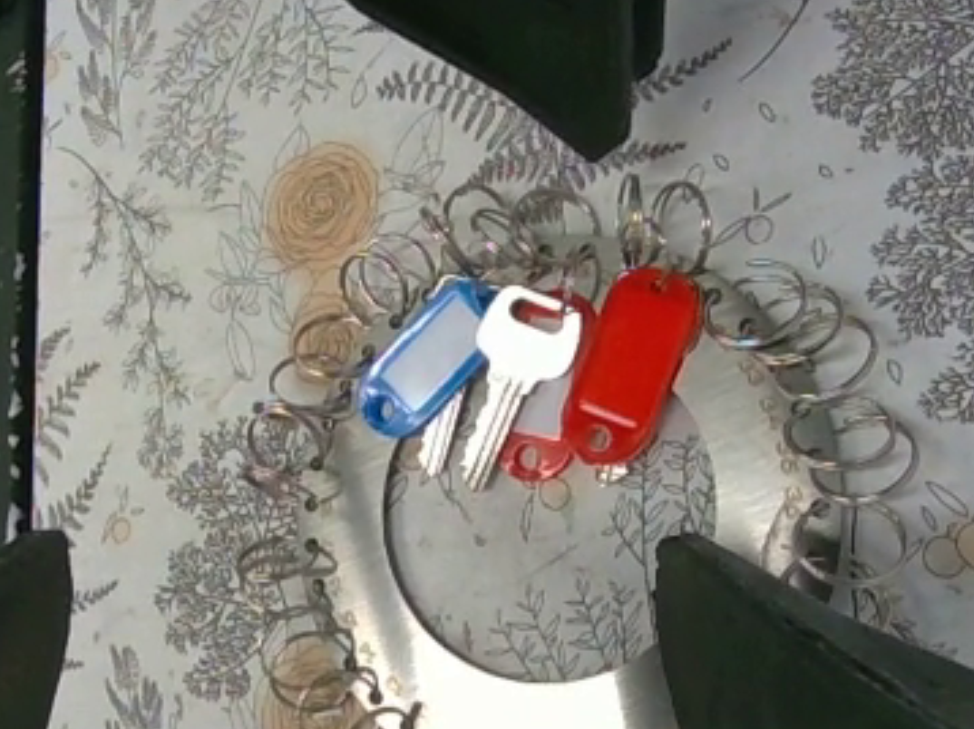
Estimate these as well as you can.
### If I exchange the positions of the red key @ (648, 322) and the blue key @ (431, 360), which way does the red key @ (648, 322) travel in this photo, left or right?
left

### If you average the pixel positions of the blue key @ (431, 360) and the red key @ (648, 322), is the result to the left or right of the red key @ (648, 322)?
left

